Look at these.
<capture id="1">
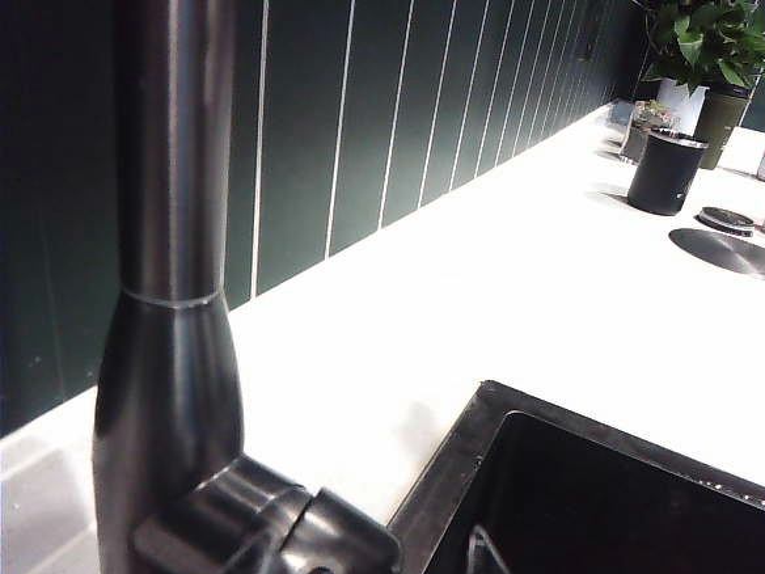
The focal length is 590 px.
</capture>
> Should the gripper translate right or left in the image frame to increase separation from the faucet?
Right
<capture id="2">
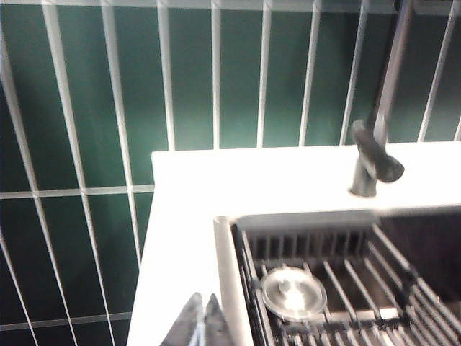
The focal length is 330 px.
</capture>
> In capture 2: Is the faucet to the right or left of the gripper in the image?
Right
